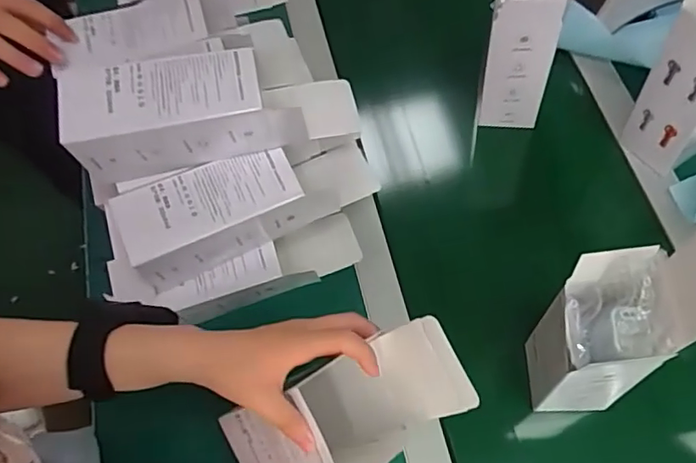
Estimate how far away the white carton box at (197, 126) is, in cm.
48.5
